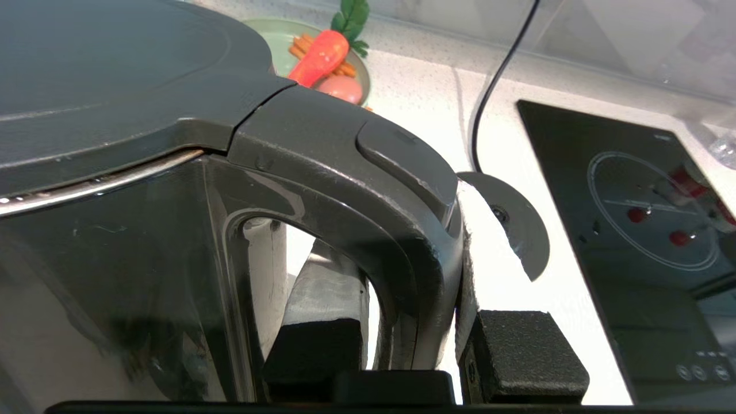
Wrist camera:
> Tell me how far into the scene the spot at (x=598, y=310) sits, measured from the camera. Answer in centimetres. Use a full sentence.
Looking through the camera, the spot at (x=598, y=310) is about 39.0 centimetres away.
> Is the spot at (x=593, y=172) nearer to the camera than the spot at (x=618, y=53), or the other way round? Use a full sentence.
Between the spot at (x=618, y=53) and the spot at (x=593, y=172), the one closer to the camera is the spot at (x=593, y=172).
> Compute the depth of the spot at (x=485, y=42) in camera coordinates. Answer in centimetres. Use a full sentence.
The range from the camera to the spot at (x=485, y=42) is 58.0 centimetres.
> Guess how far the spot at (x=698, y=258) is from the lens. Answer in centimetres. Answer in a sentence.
The distance from the camera to the spot at (x=698, y=258) comes out to 47.3 centimetres.
